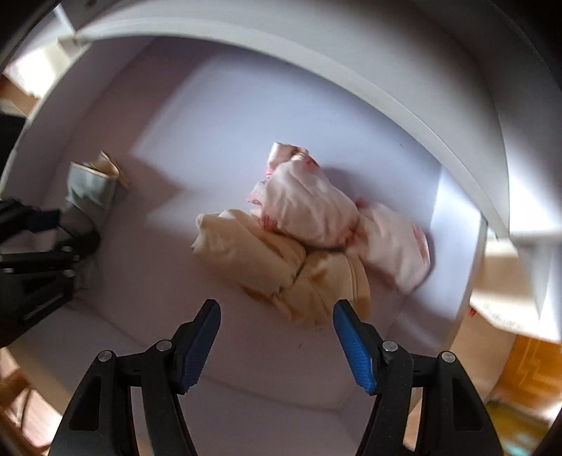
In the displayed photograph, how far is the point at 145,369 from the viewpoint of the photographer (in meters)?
0.055

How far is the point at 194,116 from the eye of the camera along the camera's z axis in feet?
0.580

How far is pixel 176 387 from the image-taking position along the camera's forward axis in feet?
0.183

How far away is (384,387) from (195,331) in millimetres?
75

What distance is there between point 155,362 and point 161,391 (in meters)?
0.015

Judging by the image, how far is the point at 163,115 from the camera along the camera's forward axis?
0.171 meters

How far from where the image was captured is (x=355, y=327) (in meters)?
0.087

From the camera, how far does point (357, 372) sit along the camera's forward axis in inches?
2.89

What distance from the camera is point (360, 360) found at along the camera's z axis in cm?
7.3

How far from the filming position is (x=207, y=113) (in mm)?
179

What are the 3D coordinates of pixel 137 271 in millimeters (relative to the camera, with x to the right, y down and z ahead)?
(-127, 26, 167)

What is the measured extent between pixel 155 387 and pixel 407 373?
83mm

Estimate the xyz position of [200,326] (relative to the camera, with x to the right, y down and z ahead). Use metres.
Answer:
(-0.033, 0.036, 0.085)

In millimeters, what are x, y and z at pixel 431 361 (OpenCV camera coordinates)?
(63, 49, 62)

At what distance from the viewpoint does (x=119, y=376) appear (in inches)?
2.09
